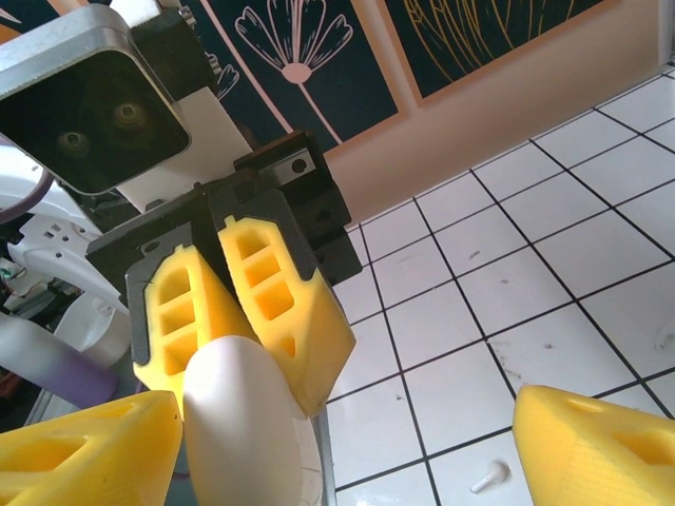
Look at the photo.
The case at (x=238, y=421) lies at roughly 3.5 inches from the camera.
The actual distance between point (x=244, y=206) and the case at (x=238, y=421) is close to 3.0 inches.
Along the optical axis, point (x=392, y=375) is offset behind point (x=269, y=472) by 15.3 inches.
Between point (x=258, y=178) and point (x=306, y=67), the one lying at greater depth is point (x=306, y=67).
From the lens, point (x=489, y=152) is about 27.2 inches away.
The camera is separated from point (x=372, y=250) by 25.5 inches.
